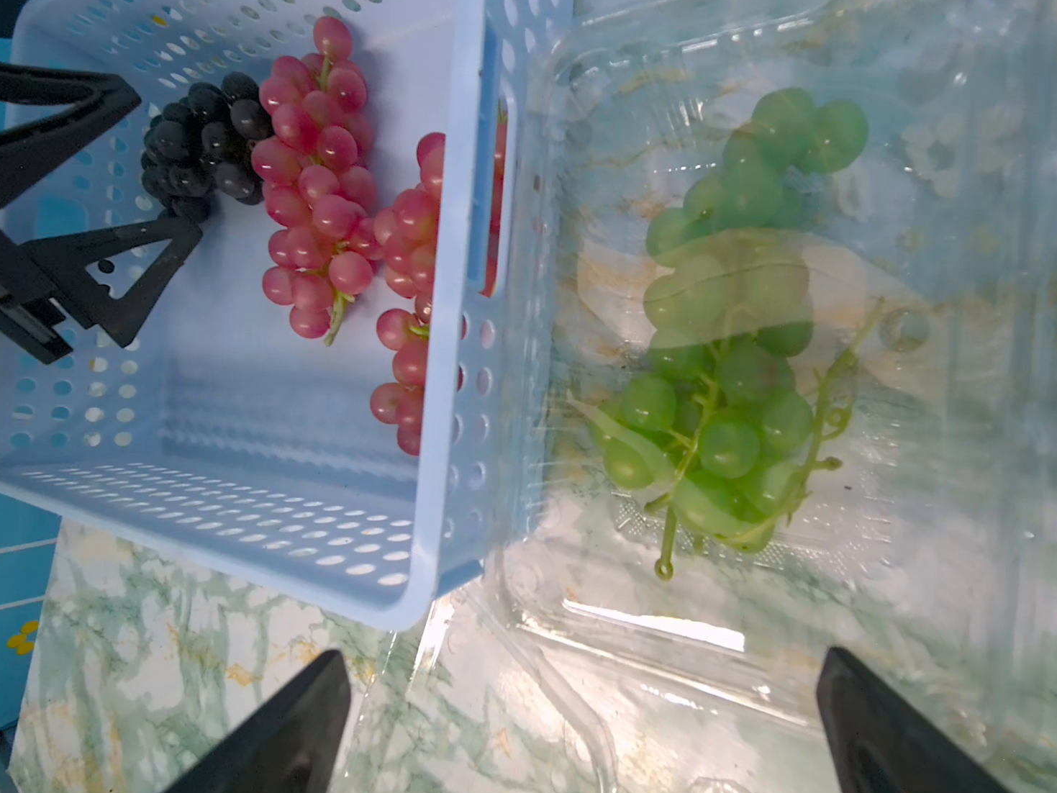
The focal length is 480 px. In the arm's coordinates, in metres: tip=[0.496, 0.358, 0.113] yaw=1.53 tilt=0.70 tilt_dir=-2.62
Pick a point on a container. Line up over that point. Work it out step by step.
Container: at (891, 568)
Spot straight below the gripper: (671, 579)
Offset right in the picture: about 0.069 m
Offset up in the picture: about 0.010 m
Picture right, in the arm's axes = (cos(yaw), sin(yaw)) = (cos(1.53), sin(1.53)) = (0.041, 0.999)
Picture up, in the arm's axes = (-sin(yaw), cos(yaw)) = (-0.999, 0.041)
Move = offset right * picture right + offset up * picture up = 0.069 * (0.041, 0.999) + 0.010 * (-0.999, 0.041) = (-0.007, 0.069) m
Target = tip + move = (0.496, 0.358) + (-0.007, 0.069) = (0.489, 0.427) m
Length of the move = sqrt((-0.007)^2 + 0.069^2) = 0.069 m
Lined up before the move (within 0.02 m)? 0.069 >= 0.02, so no
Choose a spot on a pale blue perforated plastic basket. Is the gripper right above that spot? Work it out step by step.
Pale blue perforated plastic basket: at (205, 439)
Spot straight below the gripper: (671, 579)
Offset right in the picture: about -0.296 m
Offset up in the picture: about 0.049 m
Picture right, in the arm's axes = (cos(yaw), sin(yaw)) = (cos(1.53), sin(1.53)) = (0.041, 0.999)
Picture up, in the arm's axes = (-sin(yaw), cos(yaw)) = (-0.999, 0.041)
Move = offset right * picture right + offset up * picture up = -0.296 * (0.041, 0.999) + 0.049 * (-0.999, 0.041) = (-0.061, -0.294) m
Target = tip + move = (0.496, 0.358) + (-0.061, -0.294) = (0.435, 0.064) m
Length of the move = sqrt((-0.061)^2 + (-0.294)^2) = 0.300 m
Lined up (within 0.02 m)? 0.300 >= 0.02, so no
